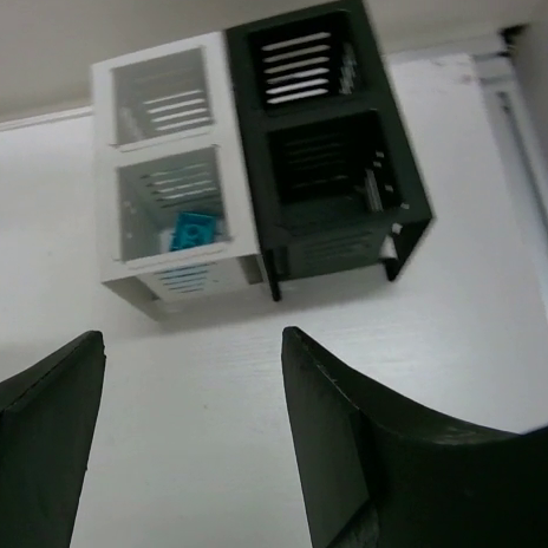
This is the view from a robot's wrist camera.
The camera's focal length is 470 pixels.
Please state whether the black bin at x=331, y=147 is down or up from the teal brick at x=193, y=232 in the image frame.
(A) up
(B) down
A
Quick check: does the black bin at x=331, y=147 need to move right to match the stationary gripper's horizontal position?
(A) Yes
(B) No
B
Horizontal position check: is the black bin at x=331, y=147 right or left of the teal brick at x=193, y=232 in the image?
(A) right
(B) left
A
